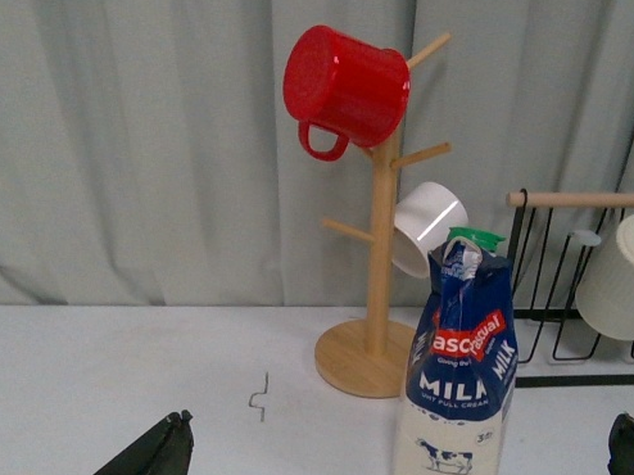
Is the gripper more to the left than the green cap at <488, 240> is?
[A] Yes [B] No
[A]
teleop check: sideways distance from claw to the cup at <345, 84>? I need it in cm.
0.7 centimeters to the left
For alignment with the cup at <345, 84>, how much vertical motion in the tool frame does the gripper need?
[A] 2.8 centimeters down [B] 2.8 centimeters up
[B]
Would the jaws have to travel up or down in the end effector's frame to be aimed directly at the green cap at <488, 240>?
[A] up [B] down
[B]
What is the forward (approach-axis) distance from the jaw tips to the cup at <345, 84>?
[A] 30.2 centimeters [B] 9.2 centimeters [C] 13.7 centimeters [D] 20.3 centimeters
[A]
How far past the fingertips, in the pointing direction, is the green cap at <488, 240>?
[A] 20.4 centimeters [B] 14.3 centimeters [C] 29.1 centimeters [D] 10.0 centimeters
[A]
